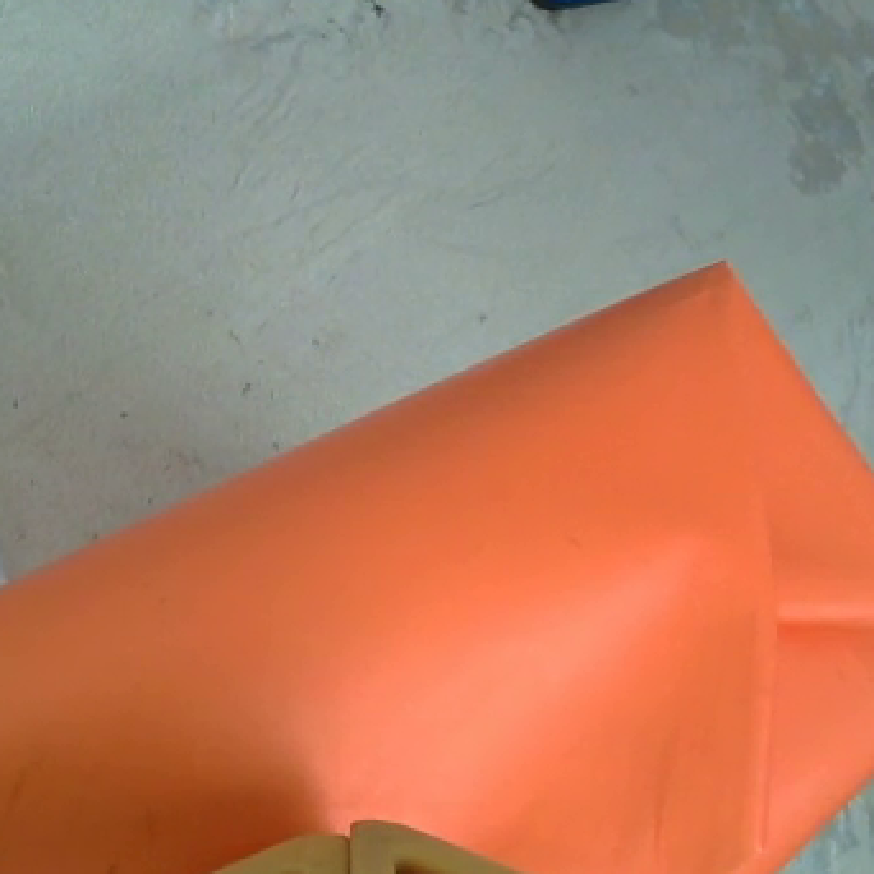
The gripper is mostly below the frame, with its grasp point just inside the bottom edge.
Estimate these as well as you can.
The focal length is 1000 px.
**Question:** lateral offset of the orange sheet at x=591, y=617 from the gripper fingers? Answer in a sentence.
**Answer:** Measured left/right from the fingertips, the orange sheet at x=591, y=617 sits 2.7 cm right.

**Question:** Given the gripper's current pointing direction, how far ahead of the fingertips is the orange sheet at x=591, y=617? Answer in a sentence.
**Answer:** The approach depth from the fingertips to the orange sheet at x=591, y=617 is about 2.3 cm.

